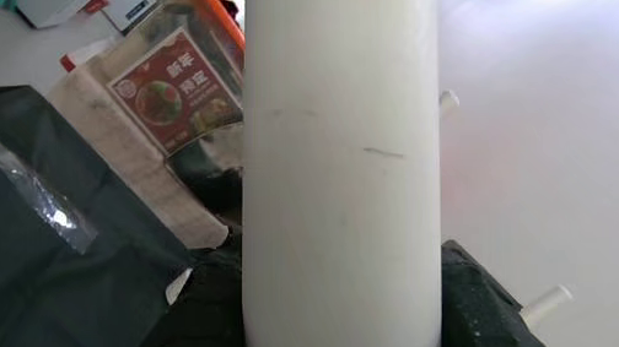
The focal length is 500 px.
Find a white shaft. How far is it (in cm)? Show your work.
Pixel: (343, 212)
Endpoints: (245, 205), (437, 205)
Apparent size = 437 − 245 = 192 px
Real size ≈ 2.6 cm
Depth = focal length × real size ÷ apparent size = 500 × 2.6 ÷ 192 = 6.8 cm
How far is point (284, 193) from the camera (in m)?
0.064
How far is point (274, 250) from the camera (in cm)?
6.4
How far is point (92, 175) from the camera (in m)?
0.607
